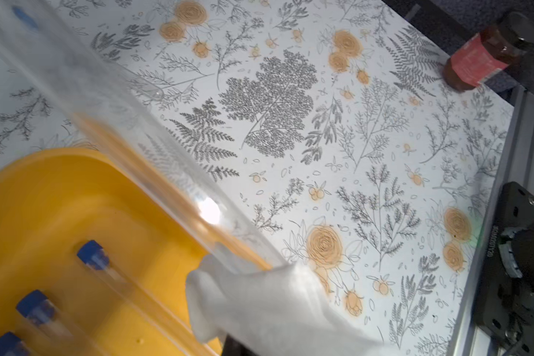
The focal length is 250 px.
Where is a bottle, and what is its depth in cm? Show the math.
Pixel: (496, 48)
Endpoints: (476, 33), (502, 69)
Size in pixels = √((502 - 476)² + (69 - 33)²) = 44 px
Physical size ≈ 5.6 cm
Depth = focal length · physical size / size in pixels = 250 · 5.6 / 44 = 31.8 cm
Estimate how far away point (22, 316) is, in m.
0.173
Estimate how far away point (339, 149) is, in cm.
29.1
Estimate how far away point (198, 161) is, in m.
0.246
